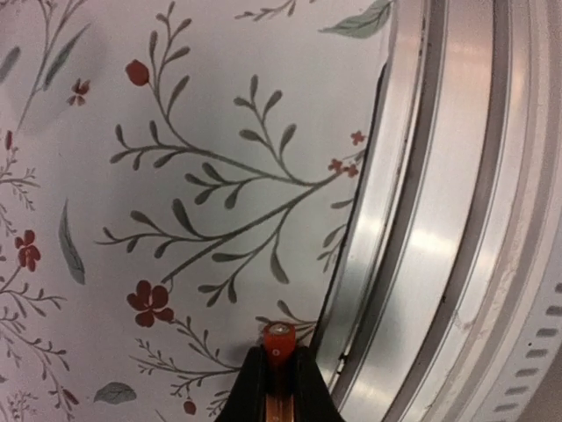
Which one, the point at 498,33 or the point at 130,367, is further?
the point at 130,367

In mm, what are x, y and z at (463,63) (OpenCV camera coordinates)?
(63, -48, 81)

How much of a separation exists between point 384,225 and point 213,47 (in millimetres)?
77

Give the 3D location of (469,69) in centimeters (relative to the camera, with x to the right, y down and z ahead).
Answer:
(6.5, -4.6, 8.1)

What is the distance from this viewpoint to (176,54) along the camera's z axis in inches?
3.33

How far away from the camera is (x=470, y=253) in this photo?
8.8 cm

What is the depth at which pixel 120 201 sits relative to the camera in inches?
3.59

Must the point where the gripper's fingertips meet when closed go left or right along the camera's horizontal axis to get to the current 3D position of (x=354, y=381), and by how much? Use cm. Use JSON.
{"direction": "right", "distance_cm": 2.8}

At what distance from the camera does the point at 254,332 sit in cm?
9.5

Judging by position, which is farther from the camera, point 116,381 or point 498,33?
point 116,381

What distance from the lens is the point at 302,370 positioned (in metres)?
0.076

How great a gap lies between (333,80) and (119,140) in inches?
2.80

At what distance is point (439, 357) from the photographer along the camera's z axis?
0.307 ft

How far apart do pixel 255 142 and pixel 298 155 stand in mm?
13

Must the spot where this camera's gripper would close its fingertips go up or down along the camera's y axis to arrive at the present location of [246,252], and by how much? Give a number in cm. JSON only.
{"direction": "up", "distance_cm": 3.8}

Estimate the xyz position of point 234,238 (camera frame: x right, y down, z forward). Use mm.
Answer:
(-14, 10, 91)

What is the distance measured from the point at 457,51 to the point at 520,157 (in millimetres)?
44

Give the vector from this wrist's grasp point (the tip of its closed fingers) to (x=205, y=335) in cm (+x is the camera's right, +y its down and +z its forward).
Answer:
(-2.6, -0.8, 0.3)

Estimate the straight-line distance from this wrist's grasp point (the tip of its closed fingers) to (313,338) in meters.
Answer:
0.014

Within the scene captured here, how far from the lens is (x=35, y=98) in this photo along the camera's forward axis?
8.8cm

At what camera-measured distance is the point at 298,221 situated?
90 millimetres

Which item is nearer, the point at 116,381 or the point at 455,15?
the point at 455,15

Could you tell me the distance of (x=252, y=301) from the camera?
0.093m

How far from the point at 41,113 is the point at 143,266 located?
0.074 m

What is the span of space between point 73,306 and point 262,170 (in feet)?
0.310
